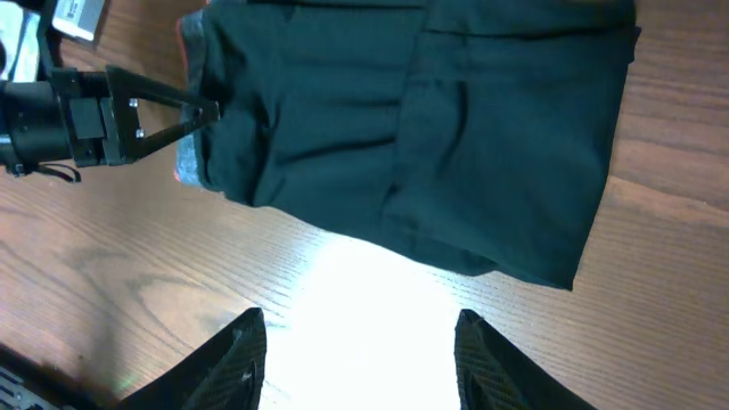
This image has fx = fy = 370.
how much left or right till im lined up with the black fabric near <416, 126>
(Unit: millimeters) Leave out the unit. Positive means right.
+40

For the black fabric near <416, 126>, give the up-or-down offset from the gripper's boresight in the wrist image. (Unit: millimeters) Leave out the unit. Positive means down.
-7

find the forward offset of the black fabric near <416, 126> from the fingertips along the tool axis
(Unit: millimeters) Leave out the unit.
208

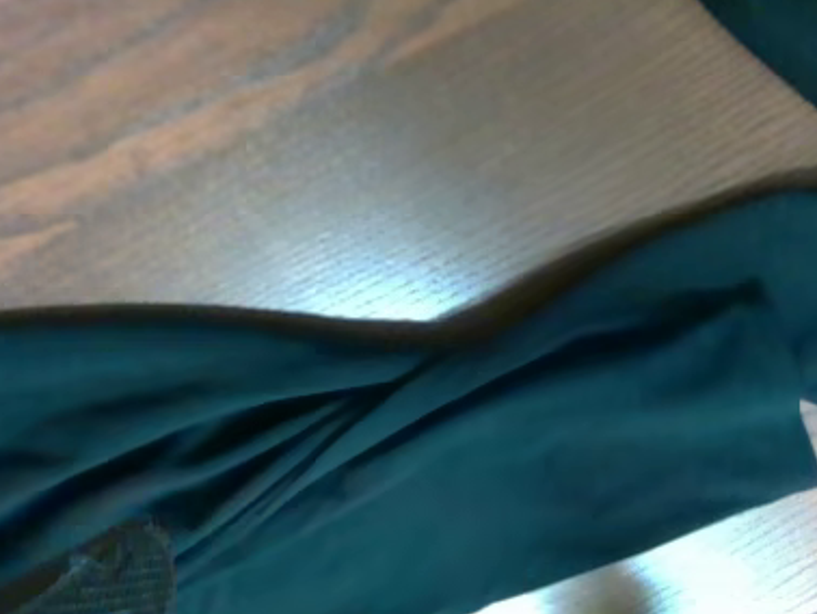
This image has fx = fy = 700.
how much left or right till im lined up with the black fabric near <381, 481>
(Unit: millimeters) Leave out the unit. Positive means right.
-62

find the forward offset of the black fabric near <381, 481> from the fingertips along the tool axis
(Unit: millimeters) Leave out the unit.
186

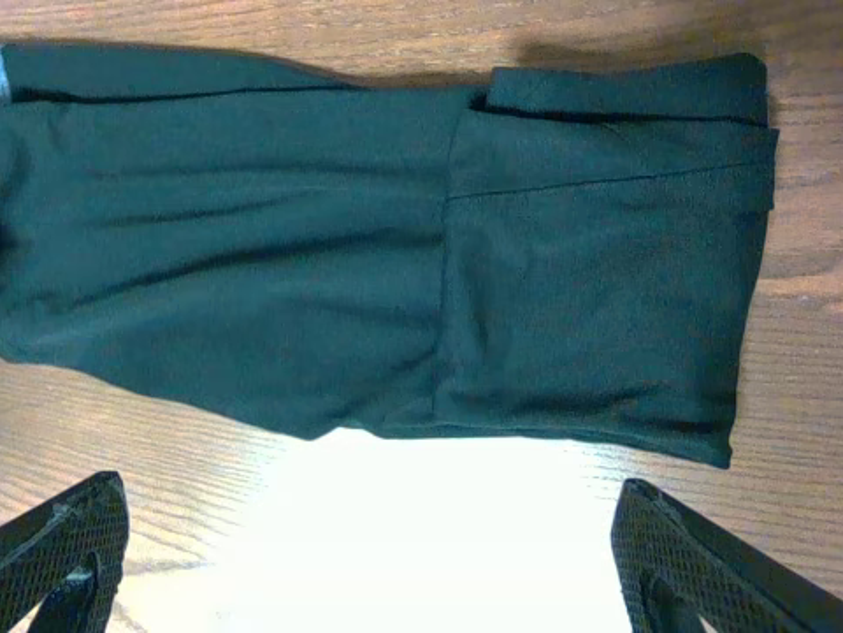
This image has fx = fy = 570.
how much left or right till im lined up with the black fabric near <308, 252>
(Unit: millimeters) Leave out the unit. Count right as positive.
-35

find the forward offset of the black fabric from the fingertips along the tool axis
(Unit: millimeters) Leave out the unit.
222

